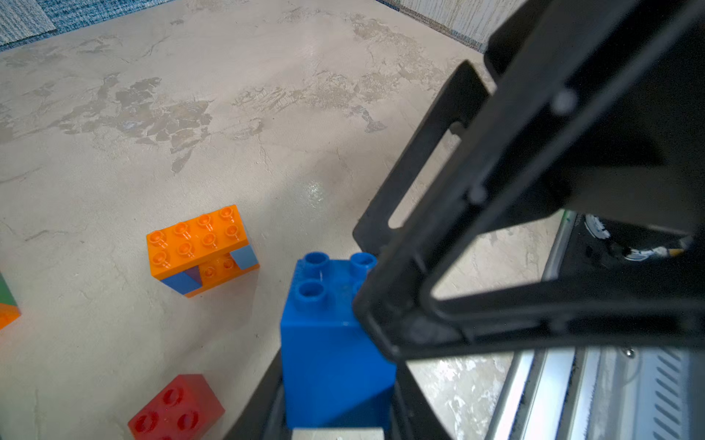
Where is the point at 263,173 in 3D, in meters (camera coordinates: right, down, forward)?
(-0.089, -0.043, 0.283)

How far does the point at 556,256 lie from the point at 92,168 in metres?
0.51

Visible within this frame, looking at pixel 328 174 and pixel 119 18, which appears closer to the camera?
pixel 328 174

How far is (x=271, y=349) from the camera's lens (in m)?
0.20

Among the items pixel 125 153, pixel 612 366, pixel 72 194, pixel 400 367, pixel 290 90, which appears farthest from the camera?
pixel 290 90

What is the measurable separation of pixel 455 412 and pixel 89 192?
386 millimetres

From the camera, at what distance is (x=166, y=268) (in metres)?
0.17

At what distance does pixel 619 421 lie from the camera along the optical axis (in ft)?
0.64

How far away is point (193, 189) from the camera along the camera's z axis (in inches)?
10.40

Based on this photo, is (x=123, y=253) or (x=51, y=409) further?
(x=123, y=253)

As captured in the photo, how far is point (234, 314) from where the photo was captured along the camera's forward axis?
0.21 m

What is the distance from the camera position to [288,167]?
11.44 inches

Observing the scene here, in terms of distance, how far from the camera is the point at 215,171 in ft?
0.91

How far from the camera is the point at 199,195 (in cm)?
26.1

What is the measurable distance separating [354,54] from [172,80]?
0.29 metres

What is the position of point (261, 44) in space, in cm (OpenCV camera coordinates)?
(-13.3, -26.6, 41.5)

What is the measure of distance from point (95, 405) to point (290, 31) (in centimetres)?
52.1
